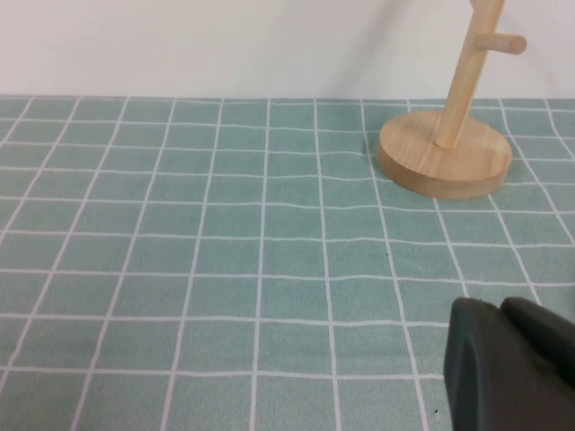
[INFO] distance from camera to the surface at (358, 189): 496 millimetres
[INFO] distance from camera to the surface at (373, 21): 570 millimetres
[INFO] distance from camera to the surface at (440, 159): 497 millimetres
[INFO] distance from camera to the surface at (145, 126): 602 millimetres
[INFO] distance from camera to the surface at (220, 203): 488 millimetres
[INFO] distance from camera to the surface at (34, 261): 439 millimetres
